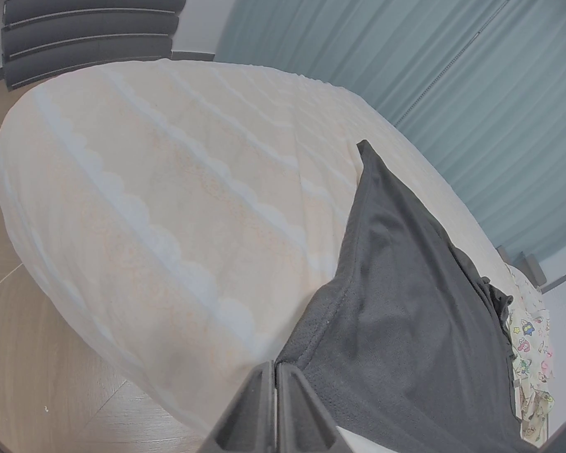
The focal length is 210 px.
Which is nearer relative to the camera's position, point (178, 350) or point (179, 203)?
point (178, 350)

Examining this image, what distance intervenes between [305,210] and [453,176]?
1.695m

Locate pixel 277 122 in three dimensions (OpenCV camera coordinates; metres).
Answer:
(-0.007, -0.143, 0.286)

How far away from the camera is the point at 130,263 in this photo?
9.7 centimetres

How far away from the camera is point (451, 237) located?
0.429 m

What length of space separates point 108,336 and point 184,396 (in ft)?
0.192

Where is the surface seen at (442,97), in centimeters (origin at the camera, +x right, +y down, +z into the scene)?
(104.3, -88.3, 114.0)

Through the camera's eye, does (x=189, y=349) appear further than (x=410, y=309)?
No

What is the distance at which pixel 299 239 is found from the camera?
0.163 m

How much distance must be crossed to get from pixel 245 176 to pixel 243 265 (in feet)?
0.273

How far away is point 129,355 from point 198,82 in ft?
1.021

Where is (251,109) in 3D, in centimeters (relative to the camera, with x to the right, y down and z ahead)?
(-4.0, -15.9, 27.7)

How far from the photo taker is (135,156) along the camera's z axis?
0.134 metres

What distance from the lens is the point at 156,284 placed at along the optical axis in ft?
0.321

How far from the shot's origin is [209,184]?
0.152 meters

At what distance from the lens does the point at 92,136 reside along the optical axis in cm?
12.4

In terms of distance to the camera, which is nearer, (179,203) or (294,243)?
(179,203)

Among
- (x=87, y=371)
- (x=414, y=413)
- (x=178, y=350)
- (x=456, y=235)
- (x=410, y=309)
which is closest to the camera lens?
(x=178, y=350)

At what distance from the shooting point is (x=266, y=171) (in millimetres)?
198

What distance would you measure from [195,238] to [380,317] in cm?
15.1

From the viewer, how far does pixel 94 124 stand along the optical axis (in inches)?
5.14

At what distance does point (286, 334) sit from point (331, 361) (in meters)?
0.033

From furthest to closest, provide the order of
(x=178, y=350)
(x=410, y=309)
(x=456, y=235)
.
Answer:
(x=456, y=235), (x=410, y=309), (x=178, y=350)
